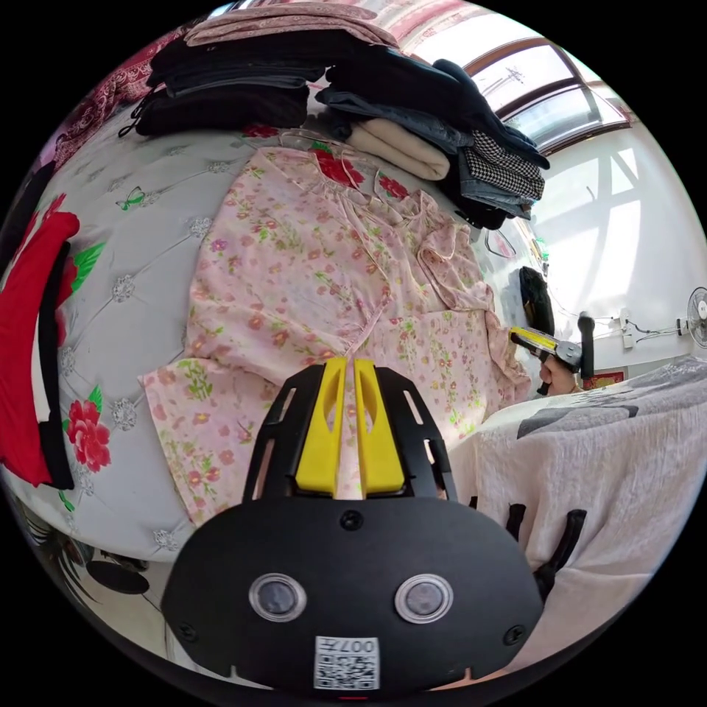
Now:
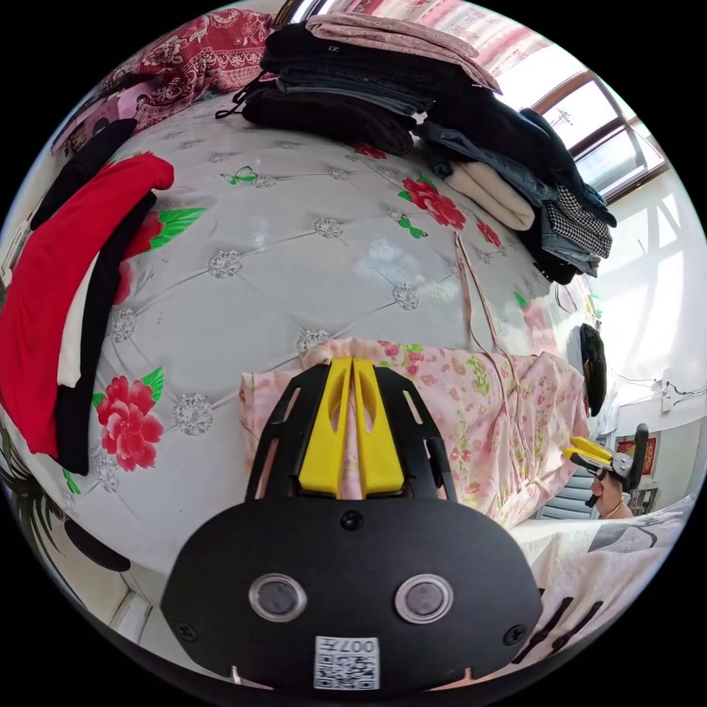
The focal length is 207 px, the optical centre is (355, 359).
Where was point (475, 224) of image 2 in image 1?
[377, 182]
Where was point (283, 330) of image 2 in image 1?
[169, 332]
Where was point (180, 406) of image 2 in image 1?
[115, 410]
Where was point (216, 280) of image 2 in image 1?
[119, 305]
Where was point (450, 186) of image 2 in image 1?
[352, 147]
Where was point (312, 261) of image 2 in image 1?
[187, 264]
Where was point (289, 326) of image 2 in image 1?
[173, 327]
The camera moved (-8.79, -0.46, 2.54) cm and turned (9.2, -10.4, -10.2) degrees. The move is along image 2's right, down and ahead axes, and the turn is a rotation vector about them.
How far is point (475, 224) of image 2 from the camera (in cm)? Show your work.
Same point in image 1: (377, 182)
Lens distortion: too large to triangulate
Estimated depth ≈ 34.0 cm
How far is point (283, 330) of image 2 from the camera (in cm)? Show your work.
Same point in image 1: (169, 332)
Lens distortion: too large to triangulate
Estimated depth ≈ 16.3 cm
